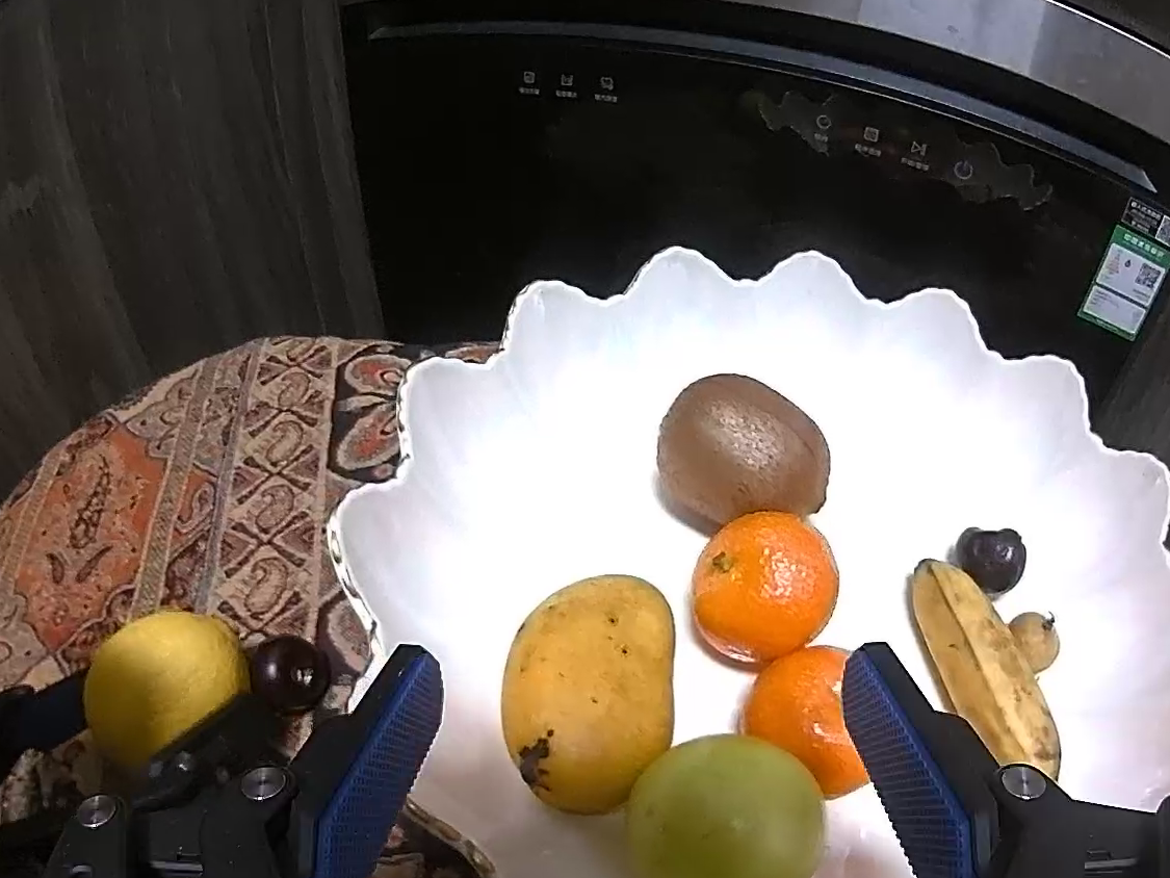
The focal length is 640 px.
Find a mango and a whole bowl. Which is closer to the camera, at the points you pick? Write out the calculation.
Mango: pixel (586, 690), depth ≈ 15.6 cm
Whole bowl: pixel (526, 428), depth ≈ 23.0 cm
Comparison: 15.6 < 23.0
Closer: mango
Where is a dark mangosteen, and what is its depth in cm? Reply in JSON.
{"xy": [991, 558], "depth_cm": 21.2}
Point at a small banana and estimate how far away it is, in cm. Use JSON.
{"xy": [986, 673], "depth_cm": 17.5}
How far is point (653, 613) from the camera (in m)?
0.188
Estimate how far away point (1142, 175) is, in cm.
24.4
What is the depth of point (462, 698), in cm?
16.2
